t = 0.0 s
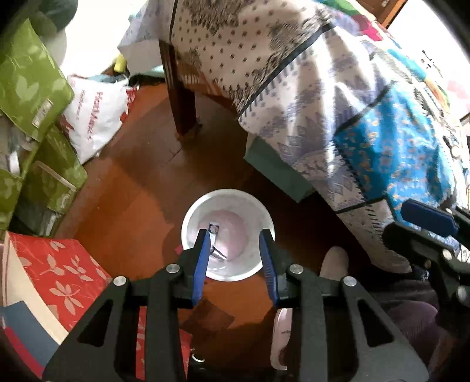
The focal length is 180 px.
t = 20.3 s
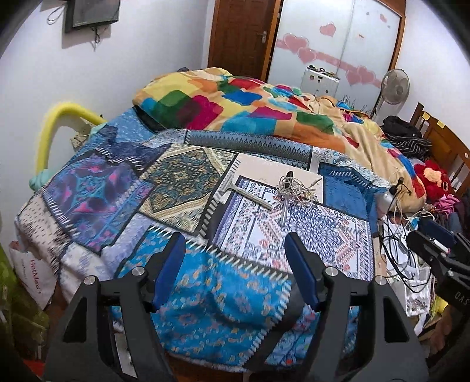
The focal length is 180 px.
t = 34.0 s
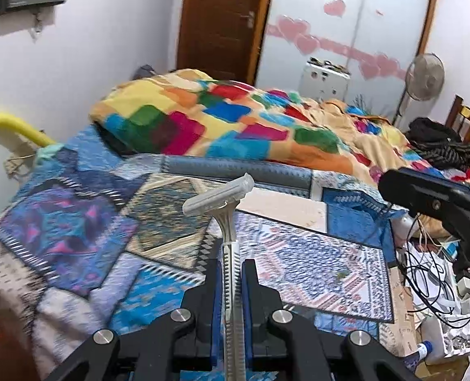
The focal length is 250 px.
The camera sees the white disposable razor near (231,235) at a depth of 0.135 metres.
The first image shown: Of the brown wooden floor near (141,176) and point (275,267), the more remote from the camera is the brown wooden floor near (141,176).
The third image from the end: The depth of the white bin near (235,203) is 0.413 metres.
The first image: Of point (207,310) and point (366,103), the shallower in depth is point (366,103).
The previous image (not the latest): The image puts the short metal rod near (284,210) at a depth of 0.332 metres.
